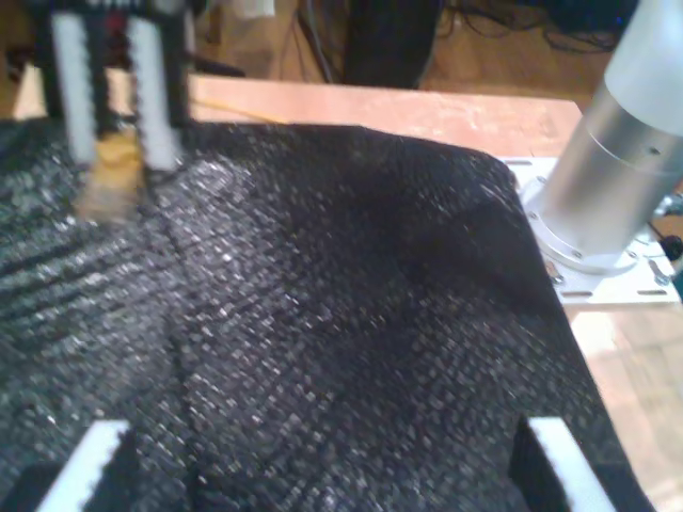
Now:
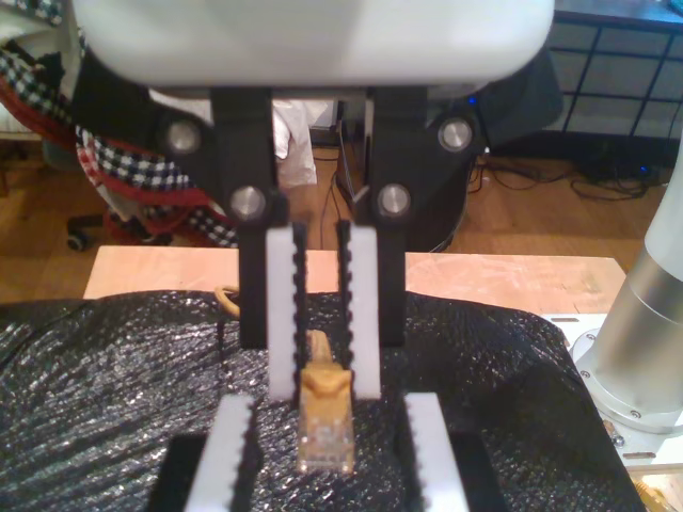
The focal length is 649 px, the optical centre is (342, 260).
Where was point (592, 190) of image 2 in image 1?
[565, 40]
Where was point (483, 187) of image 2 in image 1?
[454, 32]
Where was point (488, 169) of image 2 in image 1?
[460, 12]
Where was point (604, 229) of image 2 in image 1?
[572, 82]
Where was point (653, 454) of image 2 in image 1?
[590, 293]
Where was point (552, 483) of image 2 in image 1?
[487, 313]
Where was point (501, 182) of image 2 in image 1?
[473, 28]
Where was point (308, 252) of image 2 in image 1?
[257, 83]
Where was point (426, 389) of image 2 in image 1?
[370, 224]
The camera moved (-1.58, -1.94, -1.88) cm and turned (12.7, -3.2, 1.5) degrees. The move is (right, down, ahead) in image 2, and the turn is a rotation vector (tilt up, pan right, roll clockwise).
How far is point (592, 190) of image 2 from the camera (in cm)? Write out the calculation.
In image 1: (565, 40)
Lens distortion: small
With the camera's turn undone = (565, 40) rotated by (-12.7, 3.2, -1.5) degrees = (590, 183)
Parallax in y = 183 − 190 = -7 px, too small to triangulate
Depth by eye ≈ 260.3 cm
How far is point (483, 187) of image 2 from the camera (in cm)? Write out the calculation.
In image 1: (454, 32)
Lens distortion: small
With the camera's turn undone = (454, 32) rotated by (-12.7, 3.2, -1.5) degrees = (481, 180)
Parallax in y = 180 − 187 = -7 px, too small to triangulate
Depth by eye ≈ 253.4 cm
